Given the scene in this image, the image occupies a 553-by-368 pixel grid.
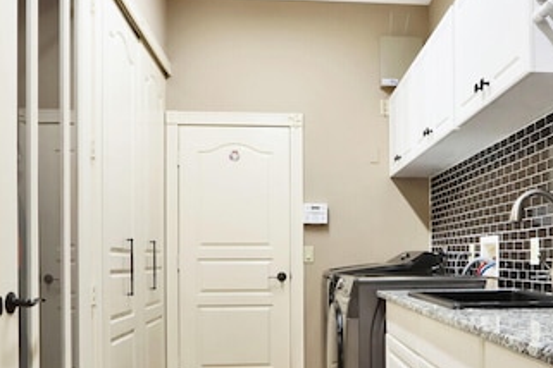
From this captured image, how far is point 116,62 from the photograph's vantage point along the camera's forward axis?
278cm

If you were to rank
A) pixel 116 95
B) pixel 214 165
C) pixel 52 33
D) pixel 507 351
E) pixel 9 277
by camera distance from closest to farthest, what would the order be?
pixel 507 351 < pixel 9 277 < pixel 52 33 < pixel 116 95 < pixel 214 165

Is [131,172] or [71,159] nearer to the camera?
[71,159]

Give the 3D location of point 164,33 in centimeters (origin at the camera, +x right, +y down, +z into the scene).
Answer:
(-73, -99, 391)

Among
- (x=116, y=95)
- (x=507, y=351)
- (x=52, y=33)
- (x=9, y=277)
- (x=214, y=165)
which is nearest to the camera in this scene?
(x=507, y=351)

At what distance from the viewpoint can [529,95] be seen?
187 centimetres

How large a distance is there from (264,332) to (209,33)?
2112 millimetres

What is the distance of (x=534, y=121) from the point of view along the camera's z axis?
224 centimetres

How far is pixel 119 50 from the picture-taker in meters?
2.84

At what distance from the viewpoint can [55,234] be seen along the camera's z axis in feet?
6.60

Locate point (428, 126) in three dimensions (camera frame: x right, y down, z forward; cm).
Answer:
(79, -29, 278)

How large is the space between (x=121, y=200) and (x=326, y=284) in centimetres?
134

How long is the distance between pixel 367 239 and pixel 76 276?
85.2 inches

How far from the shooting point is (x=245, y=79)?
13.0 feet

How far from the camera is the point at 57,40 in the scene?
214 centimetres

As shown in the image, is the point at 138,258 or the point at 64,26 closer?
the point at 64,26

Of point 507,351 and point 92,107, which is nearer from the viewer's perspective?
point 507,351

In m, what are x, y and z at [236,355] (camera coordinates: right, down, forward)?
(-0.27, 1.19, 3.70)

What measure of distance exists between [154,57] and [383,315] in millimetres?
2224

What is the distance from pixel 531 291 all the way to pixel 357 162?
1981 millimetres

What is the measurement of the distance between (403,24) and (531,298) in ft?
8.56

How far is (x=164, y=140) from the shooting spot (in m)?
3.85

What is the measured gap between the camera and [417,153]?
3020 millimetres
